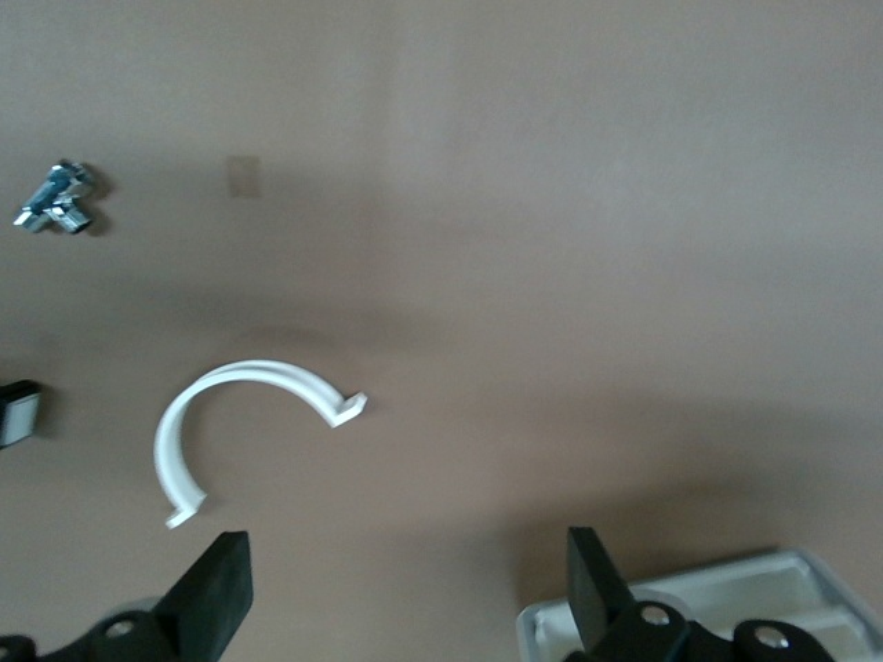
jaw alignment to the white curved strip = Left 10.6 centimeters, then up 0.2 centimeters.
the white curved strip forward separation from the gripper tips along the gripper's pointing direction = 26.5 centimeters.
